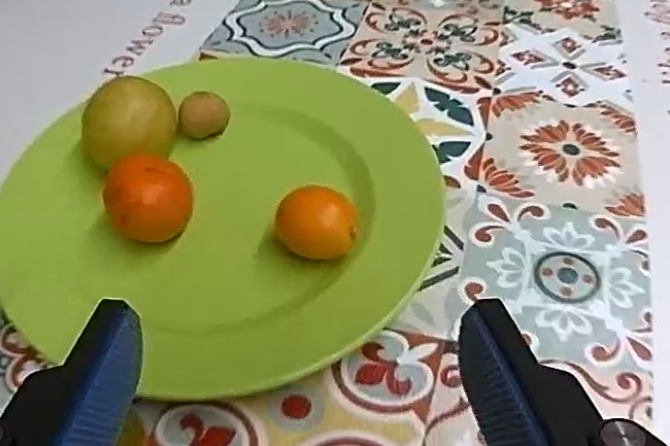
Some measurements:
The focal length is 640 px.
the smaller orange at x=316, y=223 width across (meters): 0.03
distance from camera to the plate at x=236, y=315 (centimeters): 25
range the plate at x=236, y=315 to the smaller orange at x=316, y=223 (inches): 2
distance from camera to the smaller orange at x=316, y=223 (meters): 0.26
